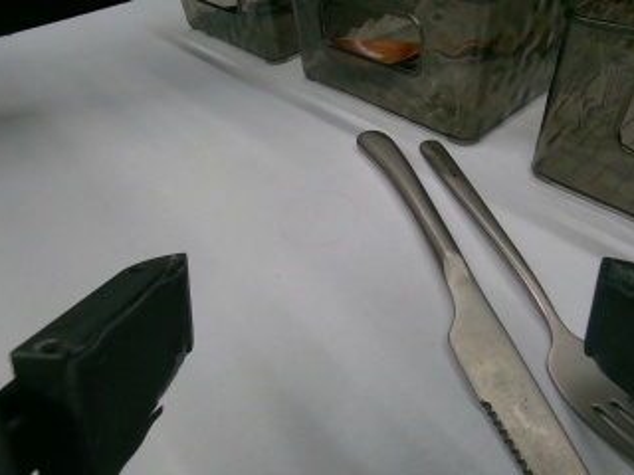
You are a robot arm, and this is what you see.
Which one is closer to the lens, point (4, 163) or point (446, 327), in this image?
point (446, 327)

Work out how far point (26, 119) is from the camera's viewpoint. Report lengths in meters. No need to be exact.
0.33

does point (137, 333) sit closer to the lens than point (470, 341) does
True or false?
true

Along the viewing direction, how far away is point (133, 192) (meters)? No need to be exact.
0.25

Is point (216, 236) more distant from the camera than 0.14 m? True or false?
true

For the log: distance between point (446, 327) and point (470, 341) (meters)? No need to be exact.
0.01

